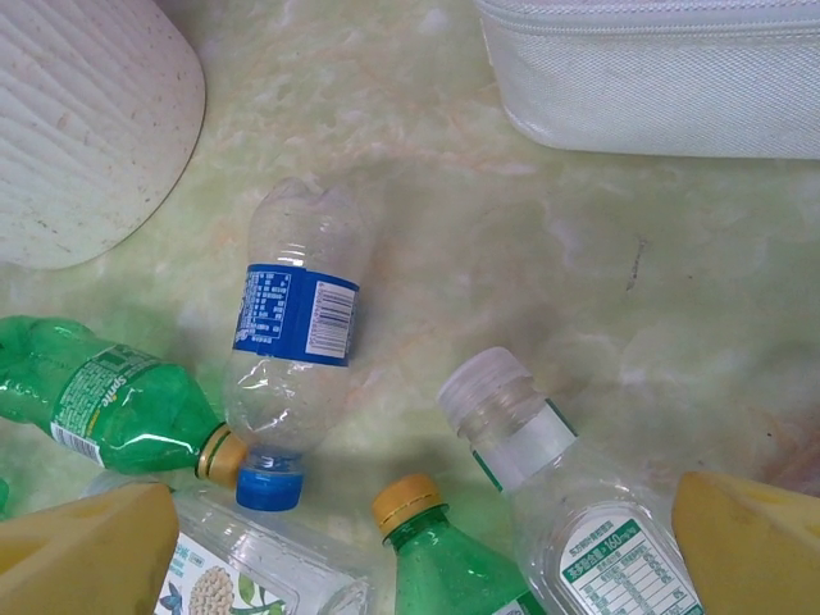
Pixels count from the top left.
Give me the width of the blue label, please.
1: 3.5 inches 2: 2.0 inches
2
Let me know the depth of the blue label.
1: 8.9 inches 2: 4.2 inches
1
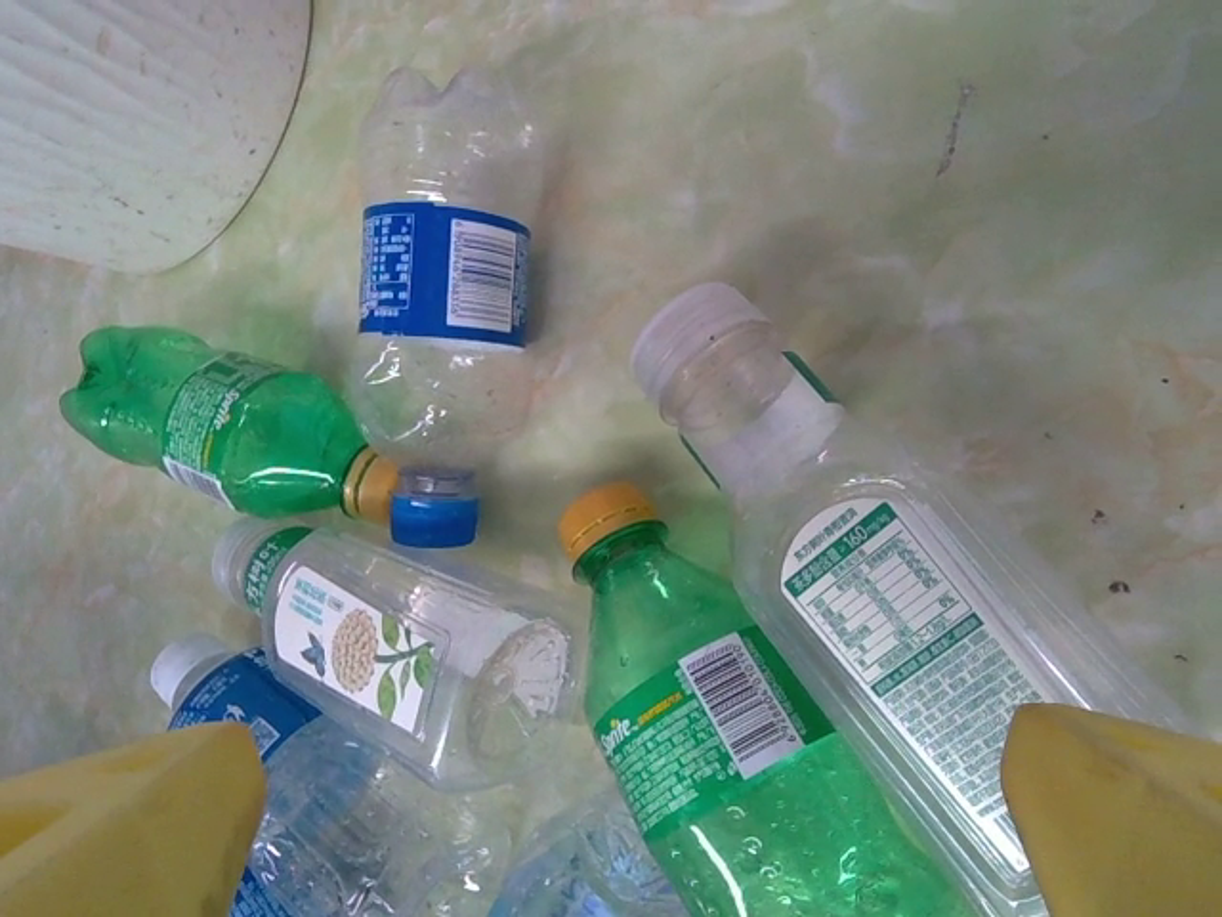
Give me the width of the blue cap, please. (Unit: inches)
0.7 inches.
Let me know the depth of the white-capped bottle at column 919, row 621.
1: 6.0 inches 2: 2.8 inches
1
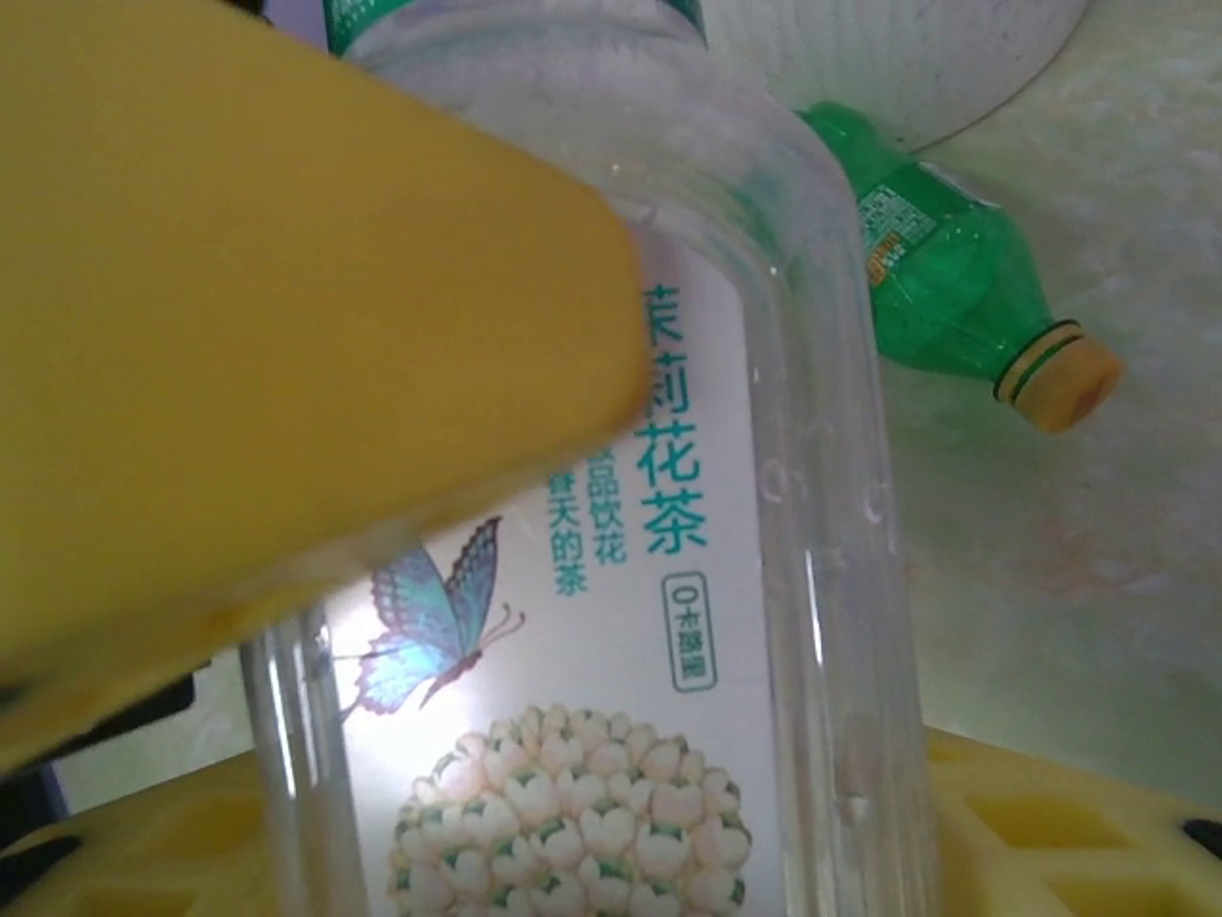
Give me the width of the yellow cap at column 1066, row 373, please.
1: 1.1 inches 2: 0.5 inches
1
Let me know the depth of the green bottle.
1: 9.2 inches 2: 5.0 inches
1
